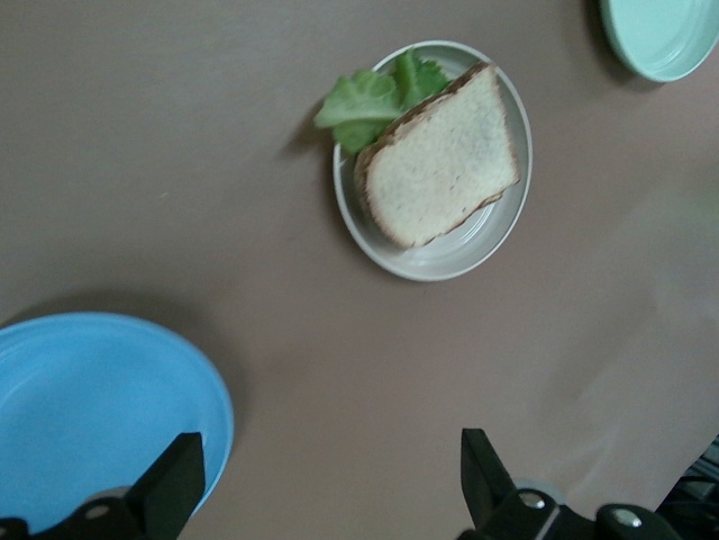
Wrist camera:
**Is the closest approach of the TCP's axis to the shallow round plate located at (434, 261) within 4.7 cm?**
no

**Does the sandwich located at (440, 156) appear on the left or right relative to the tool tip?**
Right, judging by the image.

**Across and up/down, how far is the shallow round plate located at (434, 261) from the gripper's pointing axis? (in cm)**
Move the gripper 7.6 cm right and 5.3 cm up.

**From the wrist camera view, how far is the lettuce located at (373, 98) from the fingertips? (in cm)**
Looks like 25.3 cm.

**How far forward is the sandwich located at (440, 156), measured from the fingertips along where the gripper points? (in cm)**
19.2 cm in the pointing direction.

